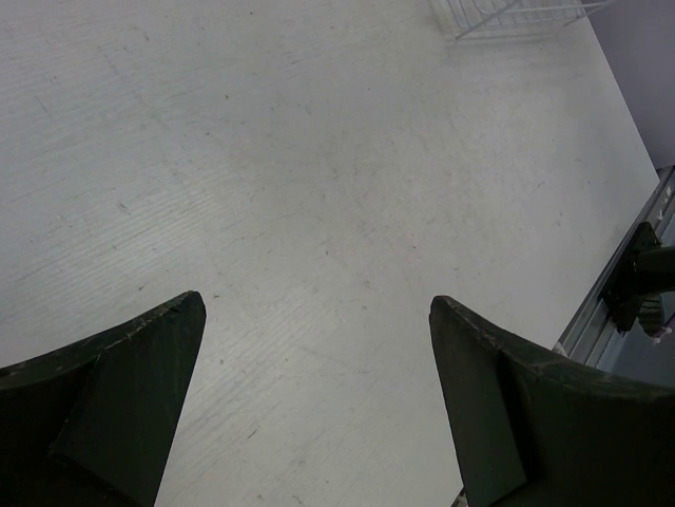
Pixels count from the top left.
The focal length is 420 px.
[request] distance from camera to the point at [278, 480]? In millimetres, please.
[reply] 281 mm
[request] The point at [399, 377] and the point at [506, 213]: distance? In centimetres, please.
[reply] 23.7 cm
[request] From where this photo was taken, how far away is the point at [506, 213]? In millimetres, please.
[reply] 466 mm
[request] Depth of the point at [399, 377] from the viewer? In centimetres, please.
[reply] 34.9 cm
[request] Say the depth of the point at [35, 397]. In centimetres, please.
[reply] 6.7 cm
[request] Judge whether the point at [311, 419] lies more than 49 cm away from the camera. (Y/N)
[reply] N
